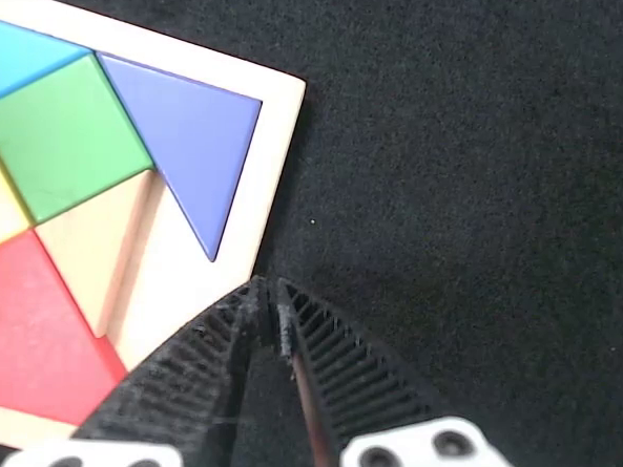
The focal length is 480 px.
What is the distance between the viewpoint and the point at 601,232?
0.15 metres

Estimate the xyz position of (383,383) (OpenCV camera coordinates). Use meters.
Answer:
(0.014, 0.029, 0.093)

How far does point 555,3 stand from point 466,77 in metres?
0.04

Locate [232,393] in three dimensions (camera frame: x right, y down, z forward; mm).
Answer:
(-16, 32, 95)

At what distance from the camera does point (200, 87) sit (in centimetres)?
13.8

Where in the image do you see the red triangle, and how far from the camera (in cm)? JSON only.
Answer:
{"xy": [30, 332], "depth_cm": 13.4}

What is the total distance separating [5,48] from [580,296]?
7.36 inches

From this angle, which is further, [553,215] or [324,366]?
[553,215]

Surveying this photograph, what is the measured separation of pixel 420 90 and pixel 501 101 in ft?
0.09

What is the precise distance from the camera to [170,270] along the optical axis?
0.460 feet

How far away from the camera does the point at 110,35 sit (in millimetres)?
137

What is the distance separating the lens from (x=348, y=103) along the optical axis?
0.15m

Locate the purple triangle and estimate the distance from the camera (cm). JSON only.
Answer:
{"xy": [192, 131], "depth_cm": 13.8}

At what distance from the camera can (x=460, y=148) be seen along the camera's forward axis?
0.15m

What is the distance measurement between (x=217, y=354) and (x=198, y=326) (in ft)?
0.04

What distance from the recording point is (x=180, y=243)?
0.461ft

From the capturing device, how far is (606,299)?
0.503 feet

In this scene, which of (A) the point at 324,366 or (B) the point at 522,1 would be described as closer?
(A) the point at 324,366
